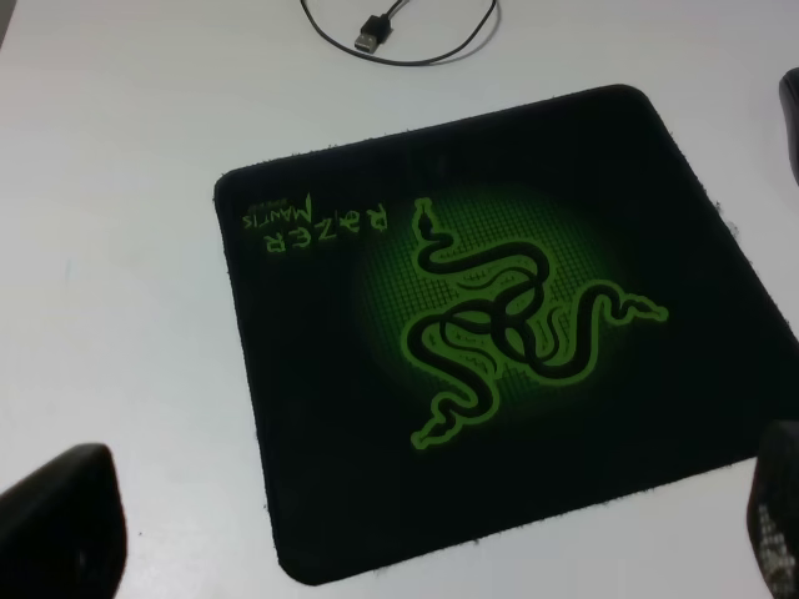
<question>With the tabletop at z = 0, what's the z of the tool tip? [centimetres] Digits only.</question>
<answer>23.2</answer>
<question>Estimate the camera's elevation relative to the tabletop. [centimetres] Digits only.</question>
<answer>35.4</answer>
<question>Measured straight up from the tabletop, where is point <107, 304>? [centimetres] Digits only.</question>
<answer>0.0</answer>
